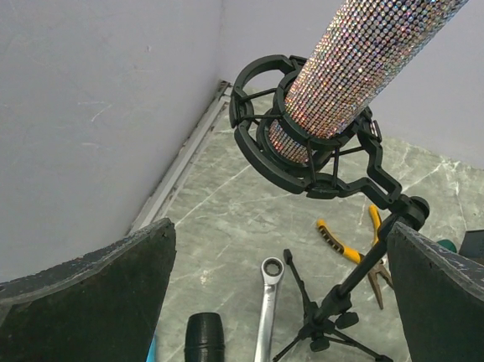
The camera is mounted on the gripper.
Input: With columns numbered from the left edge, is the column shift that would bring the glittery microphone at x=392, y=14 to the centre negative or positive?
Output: Negative.
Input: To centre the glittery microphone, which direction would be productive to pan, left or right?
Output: Right.
